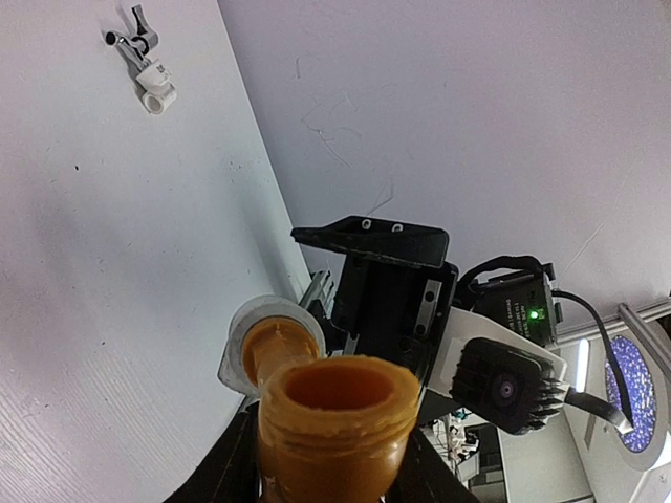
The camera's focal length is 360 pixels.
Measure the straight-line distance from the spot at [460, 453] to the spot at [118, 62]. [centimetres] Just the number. 304
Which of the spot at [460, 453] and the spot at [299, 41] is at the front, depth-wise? spot at [299, 41]
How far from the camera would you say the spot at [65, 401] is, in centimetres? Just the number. 22
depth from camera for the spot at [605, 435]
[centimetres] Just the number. 288
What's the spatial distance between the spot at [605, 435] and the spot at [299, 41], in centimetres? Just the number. 481
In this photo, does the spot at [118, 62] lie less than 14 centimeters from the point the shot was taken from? No.
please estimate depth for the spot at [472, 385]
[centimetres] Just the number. 17
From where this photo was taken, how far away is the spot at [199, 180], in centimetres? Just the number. 47
